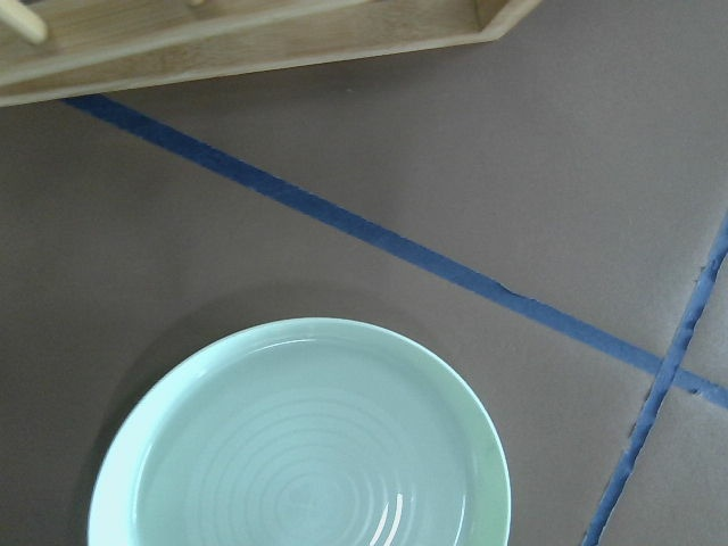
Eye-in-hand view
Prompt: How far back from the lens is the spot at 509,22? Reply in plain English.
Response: Approximately 23.8 cm.

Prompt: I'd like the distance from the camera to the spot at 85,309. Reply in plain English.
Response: About 23.5 cm from the camera.

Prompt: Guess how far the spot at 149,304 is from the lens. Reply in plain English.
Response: Roughly 23.8 cm from the viewpoint.

